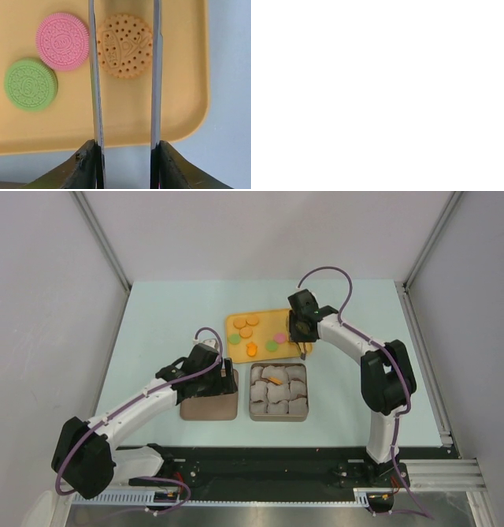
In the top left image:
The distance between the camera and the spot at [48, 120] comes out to 22.2 centimeters.
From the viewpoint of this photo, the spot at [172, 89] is 20.7 centimeters away.
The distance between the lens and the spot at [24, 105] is 21.4 centimeters.
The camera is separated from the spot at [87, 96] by 21.5 centimeters.
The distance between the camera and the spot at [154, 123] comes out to 21.2 centimeters.
